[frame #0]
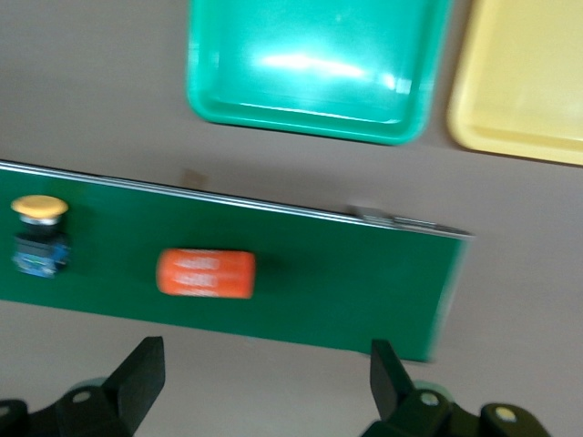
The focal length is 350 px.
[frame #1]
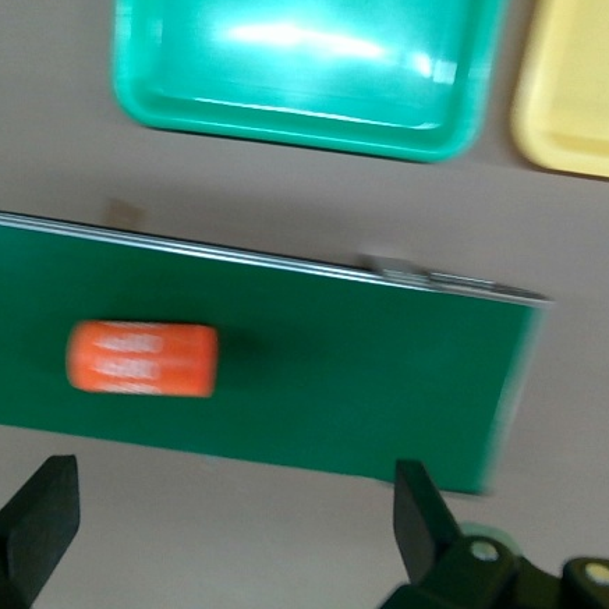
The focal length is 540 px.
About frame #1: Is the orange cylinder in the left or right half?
left

